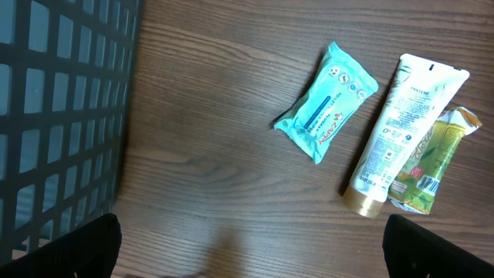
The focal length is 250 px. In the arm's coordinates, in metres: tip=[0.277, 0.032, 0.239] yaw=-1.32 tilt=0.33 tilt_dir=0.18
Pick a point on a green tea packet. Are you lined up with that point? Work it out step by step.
Green tea packet: at (414, 188)
Going straight down, the gripper lands at: (243, 141)
Gap right in the image ≈ 0.208 m
Gap up in the image ≈ -0.049 m
Image right, in the arm's axes = (cos(yaw), sin(yaw)) = (cos(-1.32), sin(-1.32)) = (0.248, -0.969)
Image up, in the arm's axes = (-sin(yaw), cos(yaw)) = (0.969, 0.248)
Move = gap right × image right + gap up × image up = 0.208 × (0.248, -0.969) + (-0.049) × (0.969, 0.248) = (0.004, -0.214) m
Target = tip + move = (0.277, 0.032) + (0.004, -0.214) = (0.281, -0.182) m
Distance to move = √(0.004² + (-0.214)²) = 0.214 m
Lined up (within 0.02 m)? 0.214 ≥ 0.02, so no
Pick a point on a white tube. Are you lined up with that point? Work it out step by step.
White tube: at (428, 82)
Going straight down, the gripper lands at: (243, 141)
Gap right in the image ≈ 0.229 m
Gap up in the image ≈ 0.080 m
Image right, in the arm's axes = (cos(yaw), sin(yaw)) = (cos(-1.32), sin(-1.32)) = (0.248, -0.969)
Image up, in the arm's axes = (-sin(yaw), cos(yaw)) = (0.969, 0.248)
Move = gap right × image right + gap up × image up = 0.229 × (0.248, -0.969) + 0.080 × (0.969, 0.248) = (0.134, -0.202) m
Target = tip + move = (0.277, 0.032) + (0.134, -0.202) = (0.411, -0.170) m
Distance to move = √(0.134² + (-0.202)²) = 0.242 m
Lined up (within 0.02 m)? 0.242 ≥ 0.02, so no
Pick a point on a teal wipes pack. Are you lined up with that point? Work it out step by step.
Teal wipes pack: at (311, 123)
Going straight down, the gripper lands at: (243, 141)
Gap right in the image ≈ 0.084 m
Gap up in the image ≈ 0.027 m
Image right, in the arm's axes = (cos(yaw), sin(yaw)) = (cos(-1.32), sin(-1.32)) = (0.248, -0.969)
Image up, in the arm's axes = (-sin(yaw), cos(yaw)) = (0.969, 0.248)
Move = gap right × image right + gap up × image up = 0.084 × (0.248, -0.969) + 0.027 × (0.969, 0.248) = (0.047, -0.075) m
Target = tip + move = (0.277, 0.032) + (0.047, -0.075) = (0.324, -0.043) m
Distance to move = √(0.047² + (-0.075)²) = 0.089 m
Lined up (within 0.02 m)? 0.089 ≥ 0.02, so no
